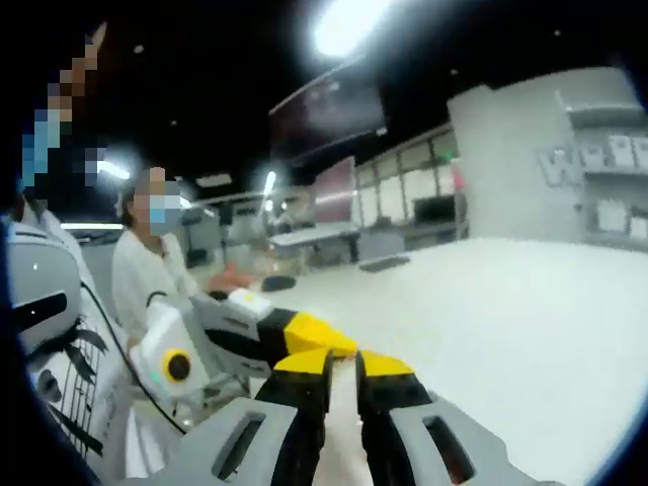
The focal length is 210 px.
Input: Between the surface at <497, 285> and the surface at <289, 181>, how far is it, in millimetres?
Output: 4869mm
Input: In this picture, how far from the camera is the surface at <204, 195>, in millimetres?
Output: 3959mm
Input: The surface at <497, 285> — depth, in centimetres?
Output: 37cm
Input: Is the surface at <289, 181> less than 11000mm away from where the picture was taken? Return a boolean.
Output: True
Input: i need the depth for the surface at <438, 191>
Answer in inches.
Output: 142in
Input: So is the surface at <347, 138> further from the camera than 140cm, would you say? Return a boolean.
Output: False
